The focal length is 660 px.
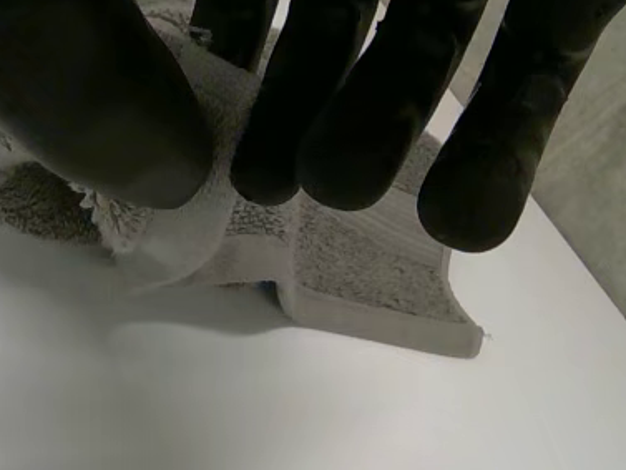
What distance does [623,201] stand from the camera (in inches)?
25.31

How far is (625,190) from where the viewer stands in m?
0.643

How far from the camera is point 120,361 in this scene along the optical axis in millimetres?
229

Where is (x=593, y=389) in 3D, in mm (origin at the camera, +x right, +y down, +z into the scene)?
(200, 111, 481)

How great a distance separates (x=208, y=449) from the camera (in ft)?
0.753

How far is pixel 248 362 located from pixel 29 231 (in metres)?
0.102

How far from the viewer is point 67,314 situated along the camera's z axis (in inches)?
8.90

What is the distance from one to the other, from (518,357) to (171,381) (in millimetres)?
271

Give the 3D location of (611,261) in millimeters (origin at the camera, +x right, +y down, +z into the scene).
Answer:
(285, 26, 650)

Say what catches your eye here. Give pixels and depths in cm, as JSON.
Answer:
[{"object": "flat woven hem", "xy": [401, 319], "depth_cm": 35.7}]

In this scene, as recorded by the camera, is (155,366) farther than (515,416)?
No

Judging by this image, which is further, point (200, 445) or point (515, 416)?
point (515, 416)

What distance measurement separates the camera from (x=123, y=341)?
23.4 centimetres

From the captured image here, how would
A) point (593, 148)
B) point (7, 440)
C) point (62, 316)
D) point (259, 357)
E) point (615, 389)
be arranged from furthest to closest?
point (593, 148) → point (615, 389) → point (259, 357) → point (62, 316) → point (7, 440)

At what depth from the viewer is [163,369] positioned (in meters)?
0.239

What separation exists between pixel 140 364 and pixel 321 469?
3.33 inches

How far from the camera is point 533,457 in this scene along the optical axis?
36.7 centimetres

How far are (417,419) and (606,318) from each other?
35.5 cm
